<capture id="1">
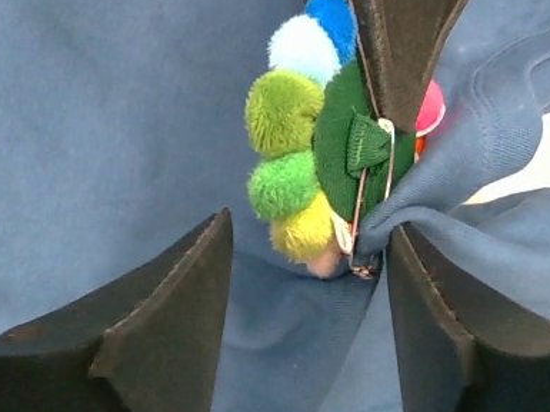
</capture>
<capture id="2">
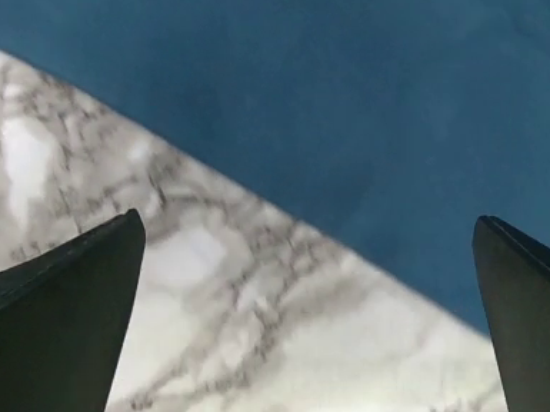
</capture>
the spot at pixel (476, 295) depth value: 21.9 cm
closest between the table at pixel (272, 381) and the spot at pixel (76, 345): The spot at pixel (76, 345)
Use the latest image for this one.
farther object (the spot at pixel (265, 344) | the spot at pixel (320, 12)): The spot at pixel (265, 344)
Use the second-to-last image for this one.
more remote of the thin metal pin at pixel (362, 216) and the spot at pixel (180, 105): The spot at pixel (180, 105)
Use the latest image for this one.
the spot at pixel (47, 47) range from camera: 17.8 cm
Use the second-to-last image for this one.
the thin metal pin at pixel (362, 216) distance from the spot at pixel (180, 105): 11.3 cm
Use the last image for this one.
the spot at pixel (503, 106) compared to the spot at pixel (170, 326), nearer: The spot at pixel (503, 106)
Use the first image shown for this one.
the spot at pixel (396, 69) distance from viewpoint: 13.5 cm
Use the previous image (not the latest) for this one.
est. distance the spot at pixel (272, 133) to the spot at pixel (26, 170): 13.0 cm
